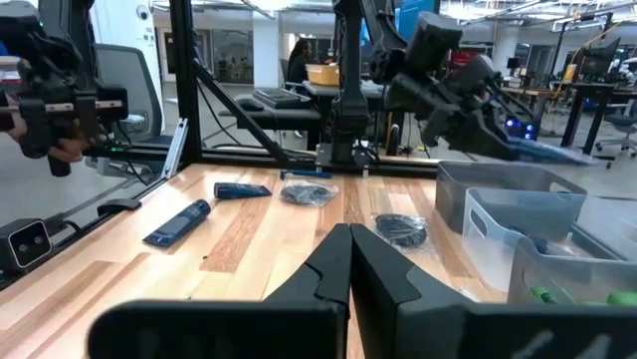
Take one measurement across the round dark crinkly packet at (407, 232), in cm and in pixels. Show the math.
True span ~ 7.8 cm
Edge pixels: (375, 229), (426, 234)
Apparent span = sqrt((426 - 375)**2 + (234 - 229)**2) = 51 px
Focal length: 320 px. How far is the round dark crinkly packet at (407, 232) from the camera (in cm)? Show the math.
Distance = focal length * true span / apparent span = 320 * 7.8 / 51 = 48.9 cm
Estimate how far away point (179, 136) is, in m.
0.725
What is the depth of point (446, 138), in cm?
43.4
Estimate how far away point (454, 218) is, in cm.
51.8
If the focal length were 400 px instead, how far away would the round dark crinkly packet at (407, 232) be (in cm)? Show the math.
Distance = focal length * true span / apparent span = 400 * 7.8 / 51 = 61.2 cm
